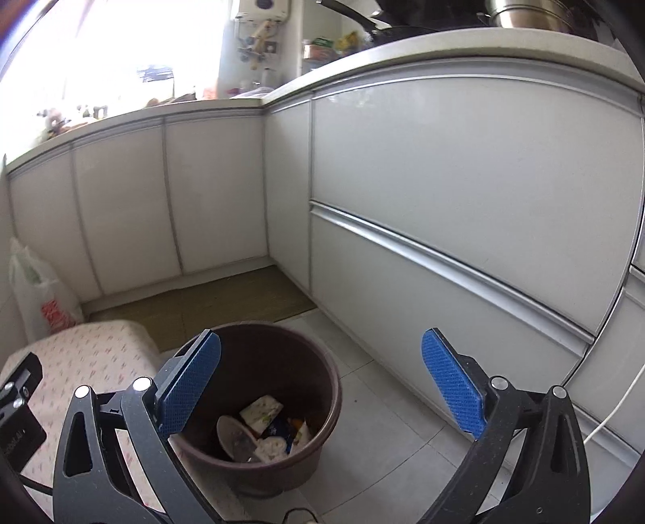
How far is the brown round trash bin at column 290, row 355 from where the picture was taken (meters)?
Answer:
I'd estimate 0.397 m.
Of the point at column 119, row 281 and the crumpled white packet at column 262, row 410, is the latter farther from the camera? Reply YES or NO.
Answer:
NO.
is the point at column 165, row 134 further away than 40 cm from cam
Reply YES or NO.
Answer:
YES.
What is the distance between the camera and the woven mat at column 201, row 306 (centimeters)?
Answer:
Its depth is about 88.8 cm.
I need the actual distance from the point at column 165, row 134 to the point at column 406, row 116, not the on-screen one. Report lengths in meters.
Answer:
Around 0.819 m.
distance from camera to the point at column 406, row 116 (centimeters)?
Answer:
Close to 35.1 cm.
